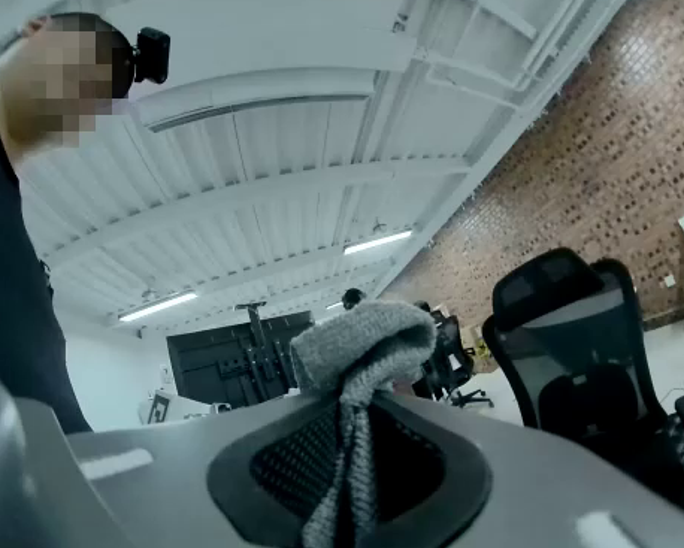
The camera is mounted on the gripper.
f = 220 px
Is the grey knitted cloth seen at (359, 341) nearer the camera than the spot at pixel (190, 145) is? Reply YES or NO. YES
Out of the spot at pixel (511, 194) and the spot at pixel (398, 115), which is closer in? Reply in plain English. The spot at pixel (398, 115) sits closer.
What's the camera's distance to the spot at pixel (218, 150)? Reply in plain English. About 1.63 m from the camera.
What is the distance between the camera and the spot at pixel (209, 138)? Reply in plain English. Around 1.51 m.
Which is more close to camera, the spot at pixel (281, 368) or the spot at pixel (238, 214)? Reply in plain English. The spot at pixel (281, 368) is closer to the camera.
